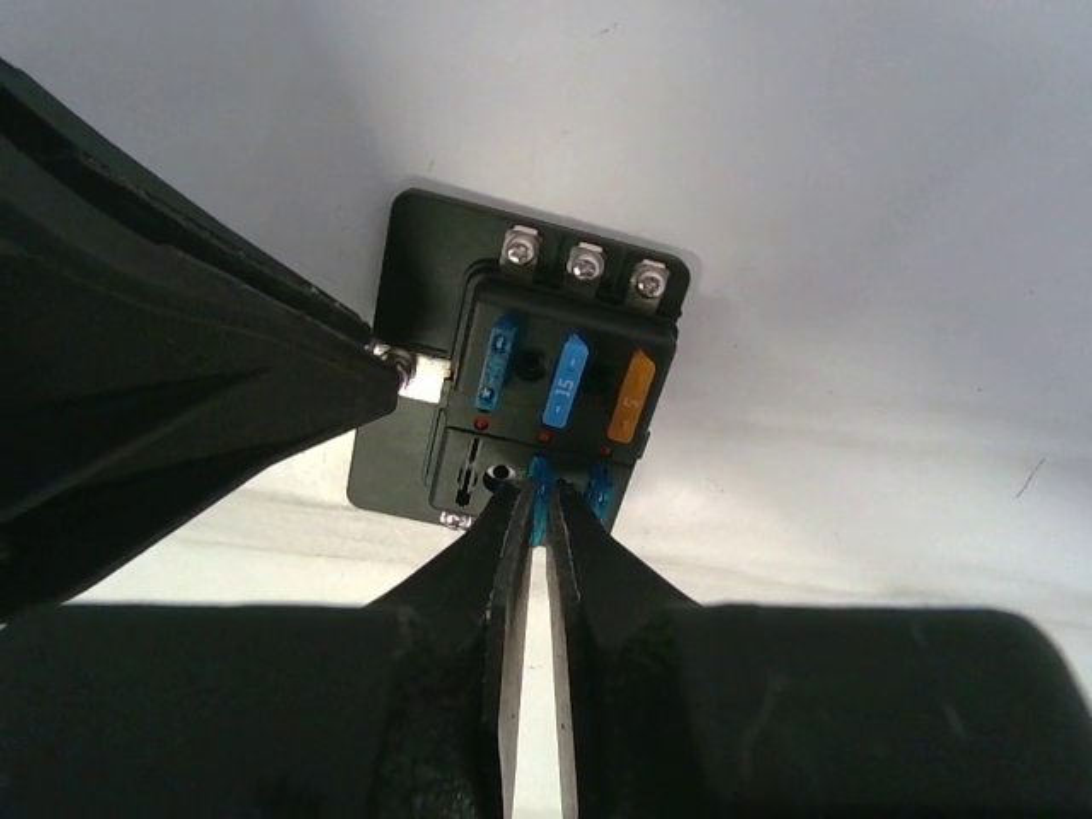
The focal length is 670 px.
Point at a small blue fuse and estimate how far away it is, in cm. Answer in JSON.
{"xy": [574, 354], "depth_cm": 14.1}
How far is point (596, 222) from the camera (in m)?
0.154
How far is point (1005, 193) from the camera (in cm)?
15.1
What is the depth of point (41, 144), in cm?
8.8
